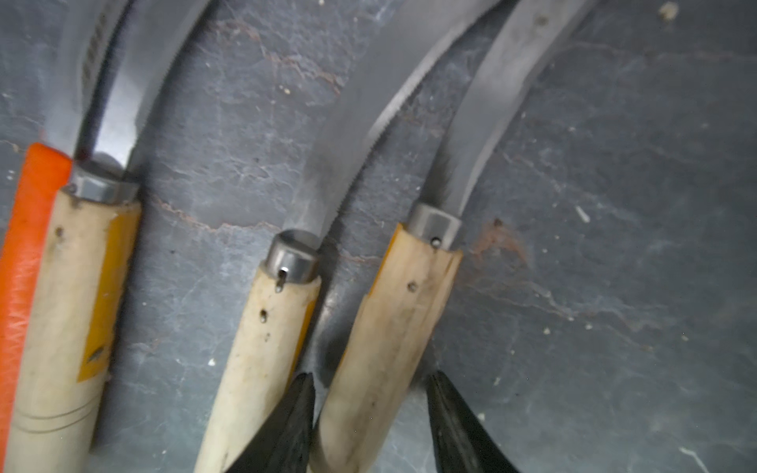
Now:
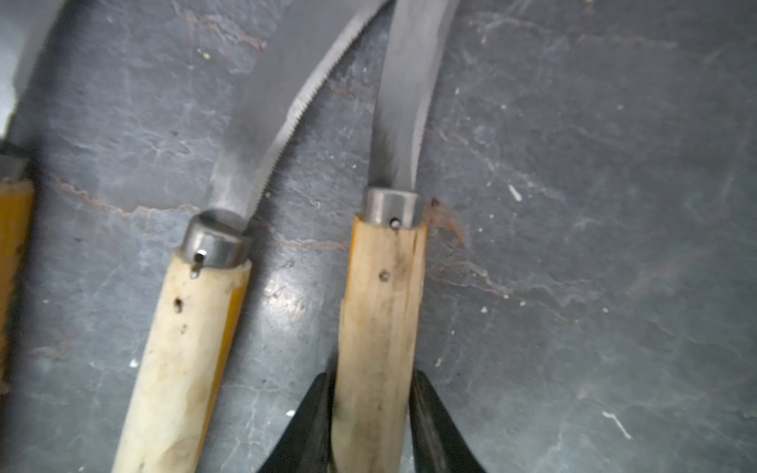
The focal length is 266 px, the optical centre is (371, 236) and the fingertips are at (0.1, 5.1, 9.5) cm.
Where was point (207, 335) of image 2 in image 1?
[285, 343]
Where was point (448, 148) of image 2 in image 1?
[513, 170]
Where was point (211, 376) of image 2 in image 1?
[285, 380]
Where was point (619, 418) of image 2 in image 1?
[700, 456]
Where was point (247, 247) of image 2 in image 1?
[319, 264]
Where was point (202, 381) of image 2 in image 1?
[278, 384]
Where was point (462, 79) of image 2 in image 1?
[529, 103]
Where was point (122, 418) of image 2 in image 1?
[203, 411]
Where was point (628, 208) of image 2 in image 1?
[714, 231]
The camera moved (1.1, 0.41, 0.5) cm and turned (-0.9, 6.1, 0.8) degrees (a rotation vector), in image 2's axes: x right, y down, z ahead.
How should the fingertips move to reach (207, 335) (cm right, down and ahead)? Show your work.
In image 1: (285, 343)
Lens distortion: small
Without the rotation = (285, 343) rotated by (0.9, -6.1, -0.8) degrees = (255, 344)
Parallax in x = 255 - 207 = 48 px
Pixels from centre = 255 - 371 = -116 px
Depth = (focal length * move right - pixels from centre * move ahead) / parallax = (266 * 1.1 - (-116) * 0.5) / 48 = (292.6 - (-58)) / 48 = 350.6 / 48 = 7.3 cm
Right of the camera = (x - centre x) * depth / focal length = (207 - 371) * 7.3 / 266 = -4.5 cm
Down from the camera = (y - centre y) * depth / focal length = (335 - 236) * 7.3 / 266 = 2.7 cm
From the fingertips = (right, down, depth) - fingertips = (-4.5, 2.7, 7.3) - (0.1, 5.1, 9.5) = (-4.6, -2.4, -2.2) cm
If I closed now, would that point be between the fingertips? no
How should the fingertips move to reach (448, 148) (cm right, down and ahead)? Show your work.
In image 1: (513, 170)
Lens distortion: small
Without the rotation = (513, 170) rotated by (0.9, -6.1, -0.8) degrees = (478, 167)
Parallax in x = 478 - 448 = 30 px
Pixels from centre = 478 - 371 = 107 px
Depth = (focal length * move right - pixels from centre * move ahead) / parallax = (266 * 1.1 - 107 * 0.5) / 30 = (292.6 - 53.5) / 30 = 239.1 / 30 = 8.0 cm
Right of the camera = (x - centre x) * depth / focal length = (448 - 371) * 8.0 / 266 = 2.3 cm
Down from the camera = (y - centre y) * depth / focal length = (148 - 236) * 8.0 / 266 = -2.6 cm
From the fingertips = (right, down, depth) - fingertips = (2.3, -2.6, 8.0) - (0.1, 5.1, 9.5) = (2.2, -7.7, -1.5) cm
If I closed now, would that point be between the fingertips? no
